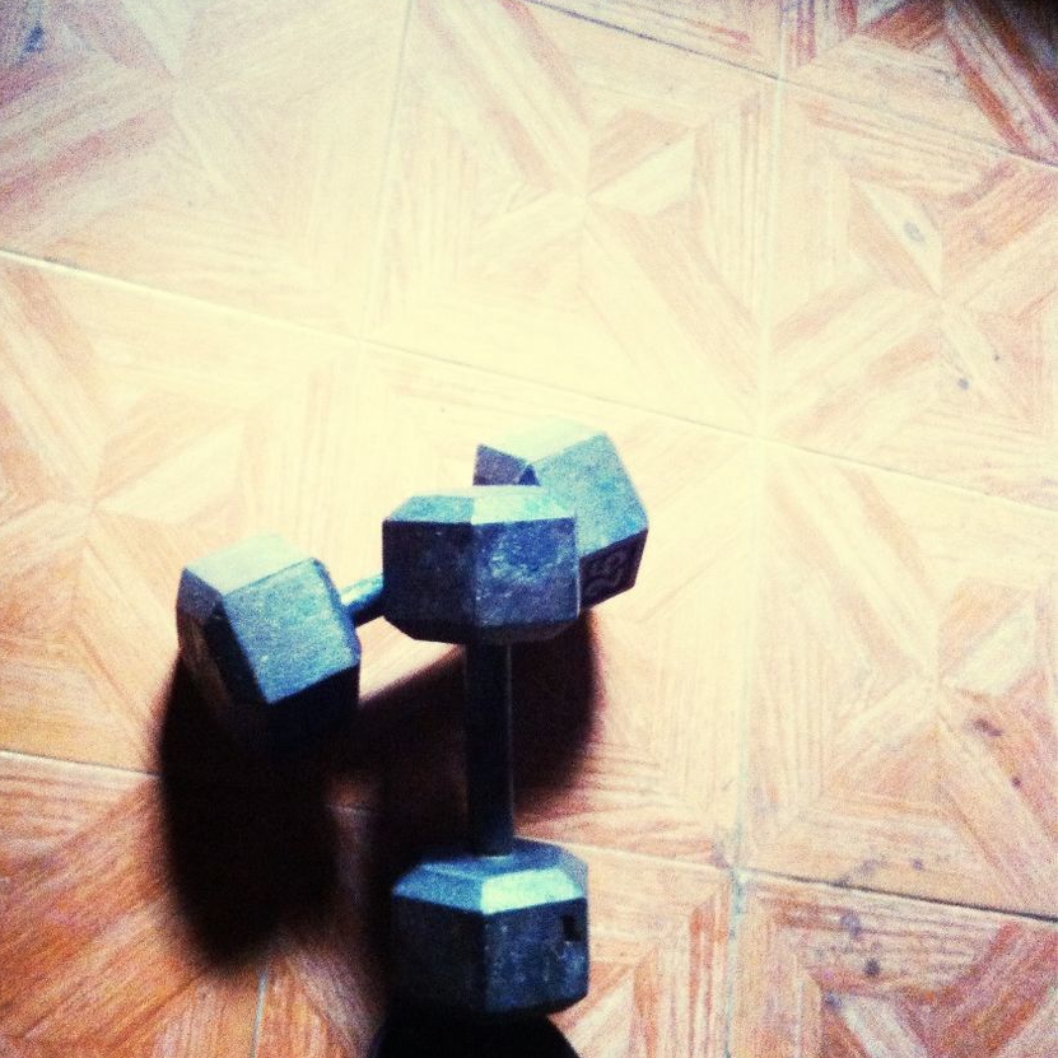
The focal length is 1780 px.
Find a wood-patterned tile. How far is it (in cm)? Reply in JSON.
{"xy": [592, 681], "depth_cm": 110.7}
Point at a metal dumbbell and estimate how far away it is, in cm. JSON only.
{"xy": [494, 607], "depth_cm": 95.8}
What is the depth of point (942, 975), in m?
1.114
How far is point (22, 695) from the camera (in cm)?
103.8
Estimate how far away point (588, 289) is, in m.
1.157
